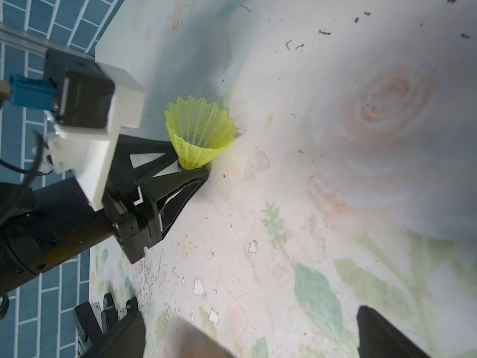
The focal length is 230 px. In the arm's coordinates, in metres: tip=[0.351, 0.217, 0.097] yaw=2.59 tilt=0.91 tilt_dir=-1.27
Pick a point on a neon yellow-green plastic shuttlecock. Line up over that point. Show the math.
Neon yellow-green plastic shuttlecock: at (196, 149)
Going straight down, the gripper lands at: (334, 276)
Error right in the picture ≈ -0.107 m
Error up in the picture ≈ 0.092 m
Picture right, in the arm's axes = (cos(yaw), sin(yaw)) = (cos(2.59), sin(2.59)) = (-0.852, 0.524)
Picture up, in the arm's axes = (-sin(yaw), cos(yaw)) = (-0.524, -0.852)
Move = error right · picture right + error up · picture up = -0.107 · (-0.852, 0.524) + 0.092 · (-0.524, -0.852) = (0.043, -0.134) m
New position = tip + move = (0.351, 0.217) + (0.043, -0.134) = (0.394, 0.083) m
Distance to move = √(0.043² + (-0.134)²) = 0.141 m
Already lined up (within 0.02 m)? 0.141 ≥ 0.02, so no
